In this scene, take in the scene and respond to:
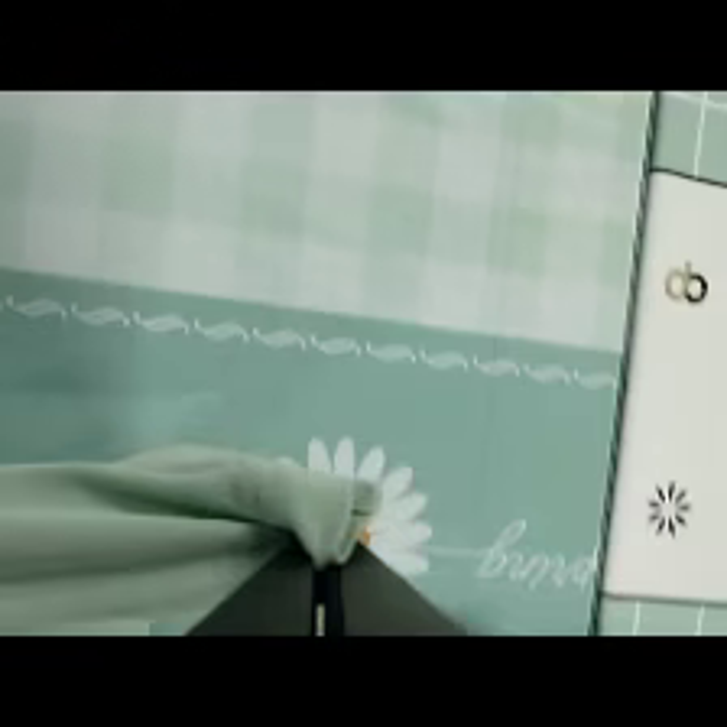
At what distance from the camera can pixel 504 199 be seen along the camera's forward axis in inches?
19.97

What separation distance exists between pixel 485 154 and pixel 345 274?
128 millimetres

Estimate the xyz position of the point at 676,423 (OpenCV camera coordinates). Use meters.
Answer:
(0.263, 0.014, 0.543)

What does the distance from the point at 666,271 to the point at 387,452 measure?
0.243 metres

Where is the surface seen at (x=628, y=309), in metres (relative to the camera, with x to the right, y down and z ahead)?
(0.223, -0.067, 0.531)

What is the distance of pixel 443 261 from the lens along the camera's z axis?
0.499 m

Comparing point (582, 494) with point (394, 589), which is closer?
point (394, 589)

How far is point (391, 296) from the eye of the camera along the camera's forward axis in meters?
0.493

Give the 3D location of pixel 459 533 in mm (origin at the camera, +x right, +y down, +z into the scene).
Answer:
(99, 90, 513)

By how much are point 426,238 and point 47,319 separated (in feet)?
0.815

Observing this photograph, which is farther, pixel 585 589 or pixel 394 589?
pixel 585 589

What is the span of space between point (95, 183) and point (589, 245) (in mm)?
333

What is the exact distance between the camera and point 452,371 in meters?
0.505

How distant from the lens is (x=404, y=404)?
0.498 meters

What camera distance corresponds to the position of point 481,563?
51.8cm

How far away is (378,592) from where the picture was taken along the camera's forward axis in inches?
5.90

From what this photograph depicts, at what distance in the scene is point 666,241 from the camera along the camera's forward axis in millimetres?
533

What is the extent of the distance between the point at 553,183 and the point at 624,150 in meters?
0.058

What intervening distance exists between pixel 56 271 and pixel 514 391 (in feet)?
1.016

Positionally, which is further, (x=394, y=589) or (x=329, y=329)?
(x=329, y=329)

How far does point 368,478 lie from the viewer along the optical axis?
0.498m
